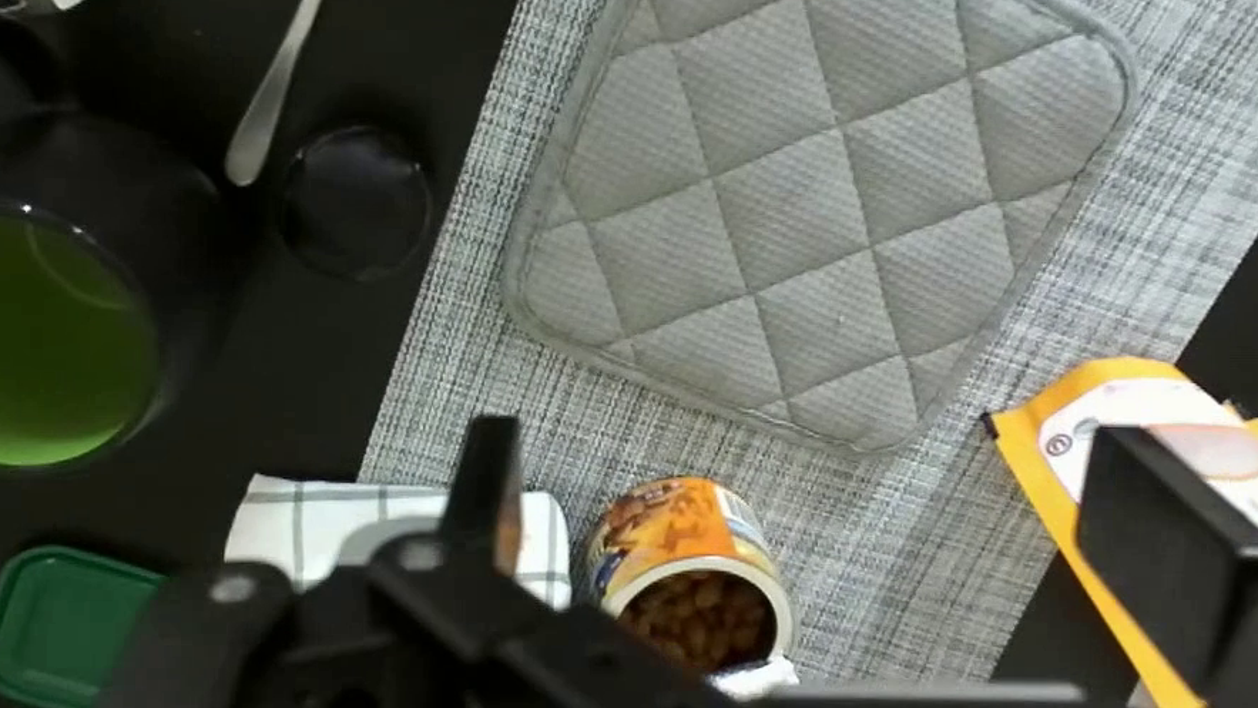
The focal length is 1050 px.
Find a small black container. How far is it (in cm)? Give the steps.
Pixel: (356, 198)
Edge pixels: (337, 277), (371, 125)
Apparent span = sqrt((371 - 337)^2 + (277 - 125)^2) = 156 px
Physical span ≈ 5.5 cm
Distance = focal length * physical span / apparent span = 1050 * 5.5 / 156 = 37.0 cm
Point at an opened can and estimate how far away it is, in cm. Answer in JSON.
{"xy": [676, 523], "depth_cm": 44.0}
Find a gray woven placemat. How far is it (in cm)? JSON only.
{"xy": [1231, 96], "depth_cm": 41.6}
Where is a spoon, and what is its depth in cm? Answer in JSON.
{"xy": [291, 61], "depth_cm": 37.9}
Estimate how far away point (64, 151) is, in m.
0.32
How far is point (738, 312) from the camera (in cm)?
43.0
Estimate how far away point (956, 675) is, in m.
0.54
